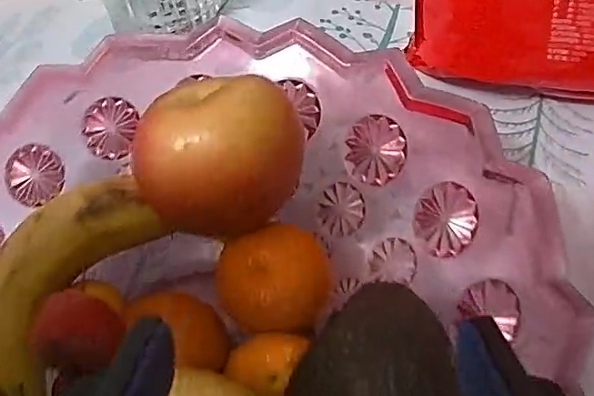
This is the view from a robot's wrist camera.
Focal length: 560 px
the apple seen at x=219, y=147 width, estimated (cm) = 6.6
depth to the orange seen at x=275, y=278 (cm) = 20.7
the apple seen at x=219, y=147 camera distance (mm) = 189
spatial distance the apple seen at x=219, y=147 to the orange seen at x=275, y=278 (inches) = 2.1
